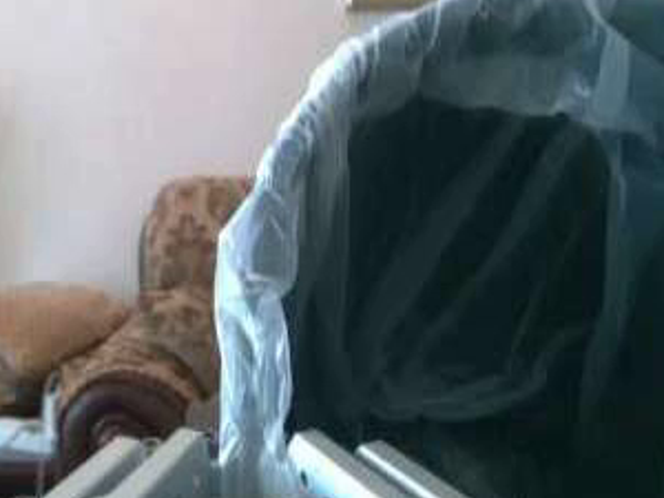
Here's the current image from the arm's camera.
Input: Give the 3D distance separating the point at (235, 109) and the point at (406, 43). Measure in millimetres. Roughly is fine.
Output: 2197 millimeters.
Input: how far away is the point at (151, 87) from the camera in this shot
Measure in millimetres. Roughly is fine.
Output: 2348 millimeters.
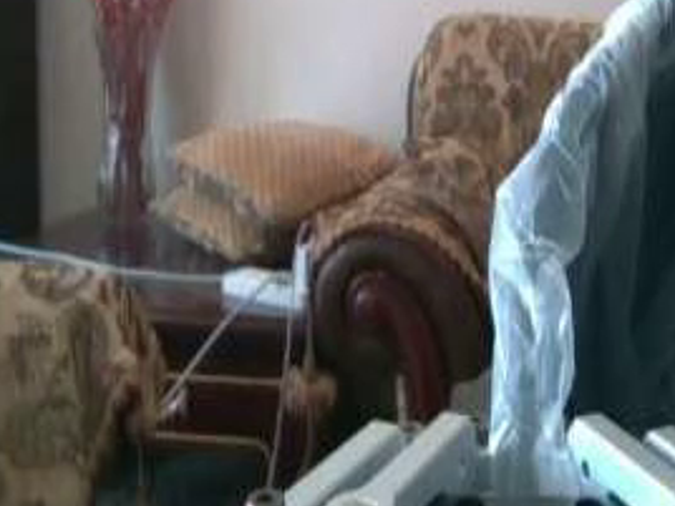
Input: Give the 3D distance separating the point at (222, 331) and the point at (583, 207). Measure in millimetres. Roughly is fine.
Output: 1470 millimeters.
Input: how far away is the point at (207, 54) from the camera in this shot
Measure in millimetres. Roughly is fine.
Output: 2497 millimeters.
